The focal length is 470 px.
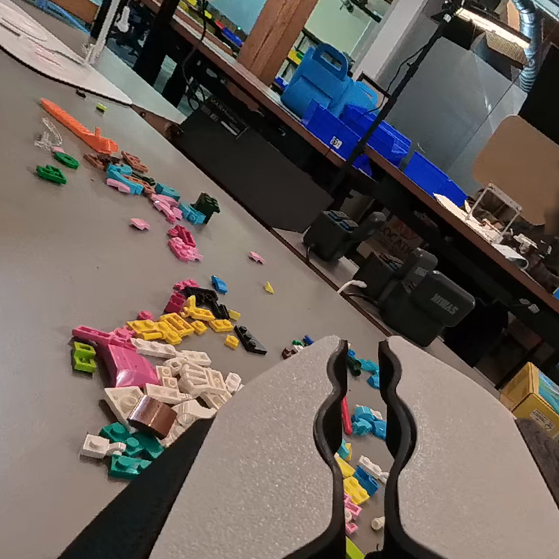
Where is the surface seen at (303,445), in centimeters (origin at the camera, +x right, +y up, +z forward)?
(0.5, -3.2, 8.5)

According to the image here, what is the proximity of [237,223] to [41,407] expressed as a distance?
0.38 metres

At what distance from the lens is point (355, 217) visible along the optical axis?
2401mm

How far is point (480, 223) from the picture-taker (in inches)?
75.10

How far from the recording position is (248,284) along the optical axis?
0.42 metres

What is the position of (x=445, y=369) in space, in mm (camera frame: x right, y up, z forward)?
(40, -22, 104)

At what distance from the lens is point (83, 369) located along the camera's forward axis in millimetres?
219

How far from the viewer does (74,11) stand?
2.993 feet

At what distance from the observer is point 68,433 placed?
188 millimetres

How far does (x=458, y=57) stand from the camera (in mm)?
3737

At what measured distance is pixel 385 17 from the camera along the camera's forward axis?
400.8 cm

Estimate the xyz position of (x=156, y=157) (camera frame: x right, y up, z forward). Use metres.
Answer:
(-0.123, 0.120, 0.579)

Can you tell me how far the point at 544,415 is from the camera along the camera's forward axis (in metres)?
0.44
